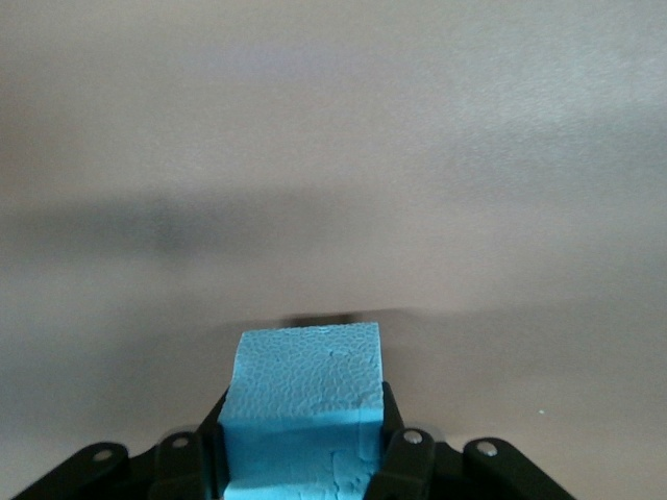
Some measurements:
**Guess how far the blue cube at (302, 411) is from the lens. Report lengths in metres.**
0.127

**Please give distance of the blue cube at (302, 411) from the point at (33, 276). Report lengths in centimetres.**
17.1

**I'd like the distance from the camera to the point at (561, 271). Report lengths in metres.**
0.183

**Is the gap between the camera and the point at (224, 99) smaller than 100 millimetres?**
no

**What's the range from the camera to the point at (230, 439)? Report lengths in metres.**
0.125

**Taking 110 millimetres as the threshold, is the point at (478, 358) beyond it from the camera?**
yes

